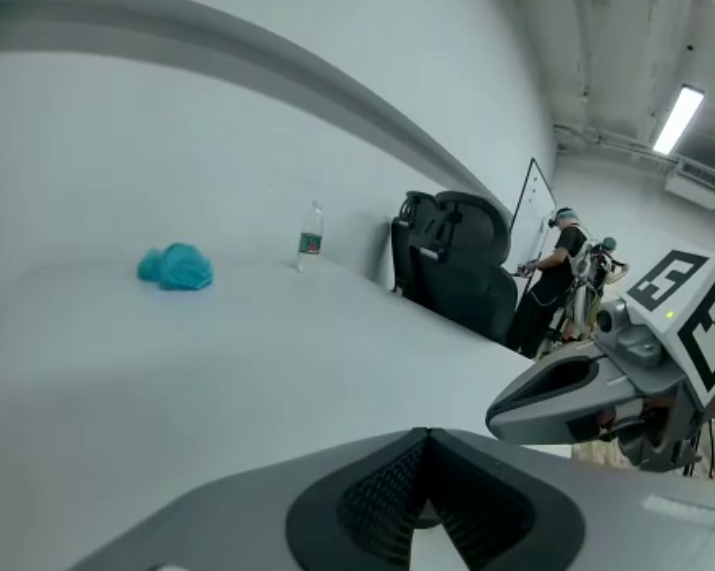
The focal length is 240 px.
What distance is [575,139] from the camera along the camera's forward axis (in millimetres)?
2434

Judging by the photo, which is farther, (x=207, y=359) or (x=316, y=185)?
(x=316, y=185)

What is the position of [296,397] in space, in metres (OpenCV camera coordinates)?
(-0.077, 0.130, 0.279)

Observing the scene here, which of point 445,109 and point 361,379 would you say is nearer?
point 361,379

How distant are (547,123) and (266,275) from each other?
3663 mm

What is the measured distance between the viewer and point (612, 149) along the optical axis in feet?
6.96

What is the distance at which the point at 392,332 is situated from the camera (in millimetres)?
495

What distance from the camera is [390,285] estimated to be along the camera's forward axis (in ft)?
5.32

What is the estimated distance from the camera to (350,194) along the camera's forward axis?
3.936ft

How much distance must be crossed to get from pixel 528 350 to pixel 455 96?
2.17m

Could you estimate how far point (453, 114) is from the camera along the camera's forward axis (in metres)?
1.25

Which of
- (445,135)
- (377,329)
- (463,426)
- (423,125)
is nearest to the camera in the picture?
(463,426)

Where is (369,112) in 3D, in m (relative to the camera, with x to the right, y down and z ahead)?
(0.018, -0.835, 1.085)

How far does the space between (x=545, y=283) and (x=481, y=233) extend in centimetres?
183.1

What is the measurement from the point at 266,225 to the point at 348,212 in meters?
0.41

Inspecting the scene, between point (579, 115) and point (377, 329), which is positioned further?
point (579, 115)

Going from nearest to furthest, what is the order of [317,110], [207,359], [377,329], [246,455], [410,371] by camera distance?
[246,455] → [207,359] → [410,371] → [377,329] → [317,110]

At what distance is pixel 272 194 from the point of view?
0.98 m

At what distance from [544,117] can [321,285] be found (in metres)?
3.38

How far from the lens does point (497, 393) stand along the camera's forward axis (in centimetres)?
33.2

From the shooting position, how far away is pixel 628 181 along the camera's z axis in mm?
2143

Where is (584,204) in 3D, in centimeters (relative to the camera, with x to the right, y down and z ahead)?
(337.9, -141.2, 268.4)

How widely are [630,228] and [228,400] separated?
15.150 feet
